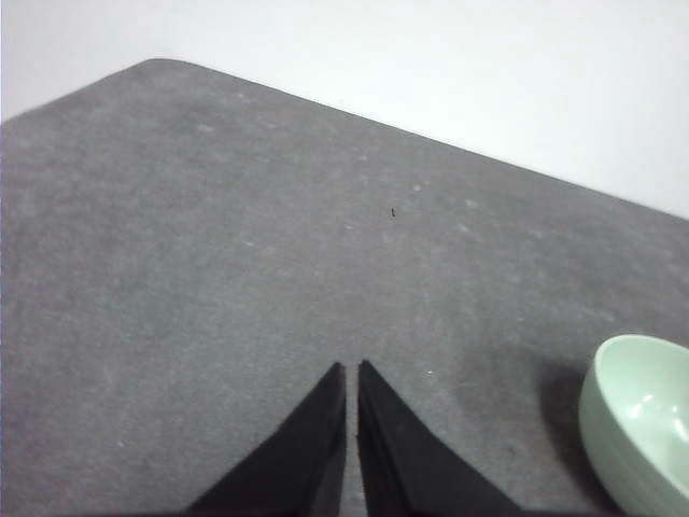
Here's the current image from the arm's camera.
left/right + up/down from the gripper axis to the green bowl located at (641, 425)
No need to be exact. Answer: 18 cm to the right / 13 cm down
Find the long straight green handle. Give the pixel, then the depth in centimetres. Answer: not in this picture
